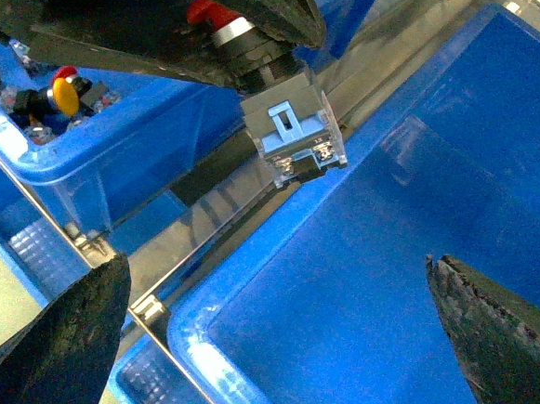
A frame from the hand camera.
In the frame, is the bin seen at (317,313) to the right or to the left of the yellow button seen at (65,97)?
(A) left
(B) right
B
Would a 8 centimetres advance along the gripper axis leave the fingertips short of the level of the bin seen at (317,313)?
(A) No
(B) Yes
B
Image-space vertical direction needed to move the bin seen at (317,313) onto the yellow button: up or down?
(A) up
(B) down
A
